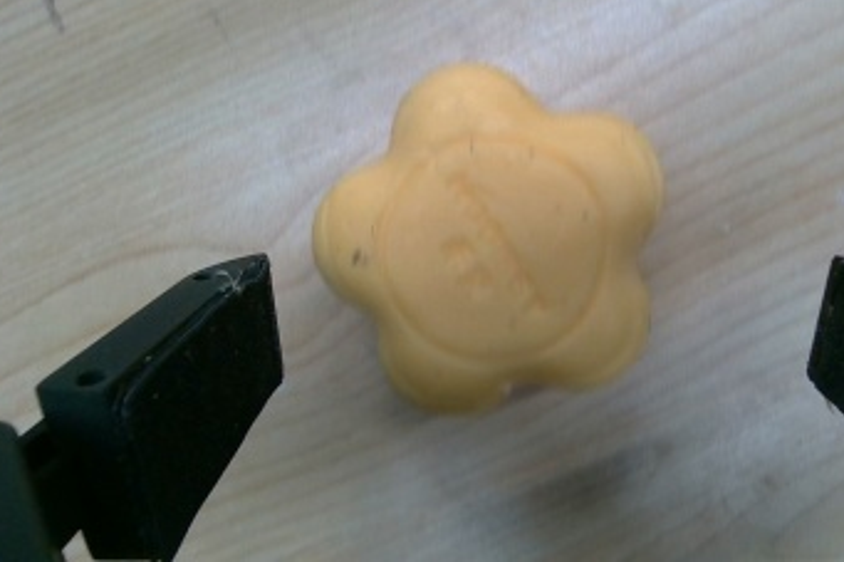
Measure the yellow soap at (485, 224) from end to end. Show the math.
Physical size ≈ 6.0 cm
Edge pixels: (465, 408), (503, 74)
Size in the image = √((503 − 465)² + (408 − 74)²) = 336 px
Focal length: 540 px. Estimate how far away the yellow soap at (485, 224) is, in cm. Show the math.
Depth = focal length × physical size / size in the image = 540 × 6.0 / 336 = 9.6 cm
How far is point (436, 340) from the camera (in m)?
0.09
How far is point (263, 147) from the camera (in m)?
0.13
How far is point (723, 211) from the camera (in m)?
0.12
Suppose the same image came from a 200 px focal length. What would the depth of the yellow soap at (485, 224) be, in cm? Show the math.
Depth = focal length × physical size / size in the image = 200 × 6.0 / 336 = 3.6 cm
